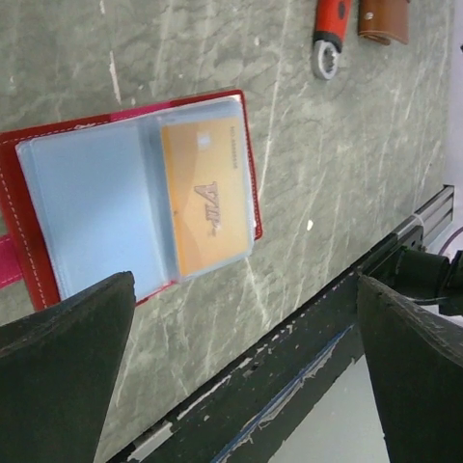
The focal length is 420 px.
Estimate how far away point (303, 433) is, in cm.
42.4
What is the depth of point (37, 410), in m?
0.086
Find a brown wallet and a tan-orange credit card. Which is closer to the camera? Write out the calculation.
Brown wallet: pixel (389, 24), depth ≈ 39.3 cm
Tan-orange credit card: pixel (204, 154), depth ≈ 23.5 cm
Comparison: 23.5 < 39.3
Closer: tan-orange credit card
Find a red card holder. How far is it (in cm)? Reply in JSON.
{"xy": [8, 259], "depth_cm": 17.7}
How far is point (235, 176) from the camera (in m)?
0.255
